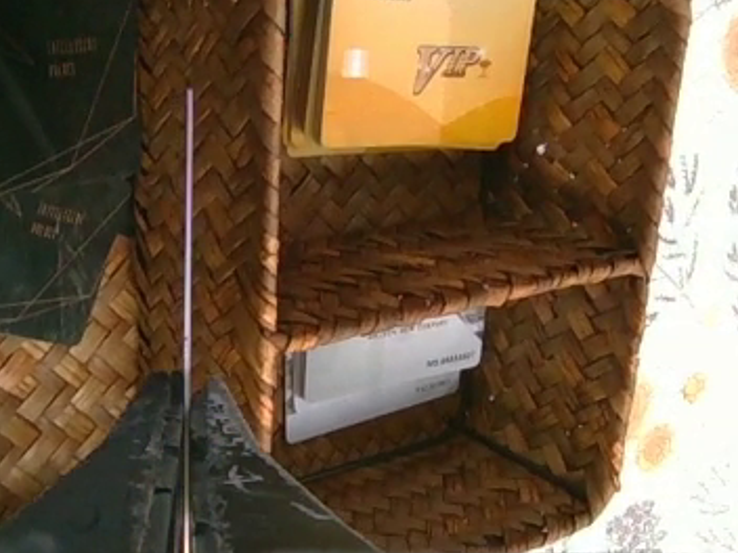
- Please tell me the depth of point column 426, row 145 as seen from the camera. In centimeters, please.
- about 31.2 centimeters
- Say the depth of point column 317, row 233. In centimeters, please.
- about 32.5 centimeters
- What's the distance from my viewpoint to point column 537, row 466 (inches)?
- about 14.2 inches
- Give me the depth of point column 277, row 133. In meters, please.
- about 0.210 meters
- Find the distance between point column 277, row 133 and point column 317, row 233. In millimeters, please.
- about 116 millimeters
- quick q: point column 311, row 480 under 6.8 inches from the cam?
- no
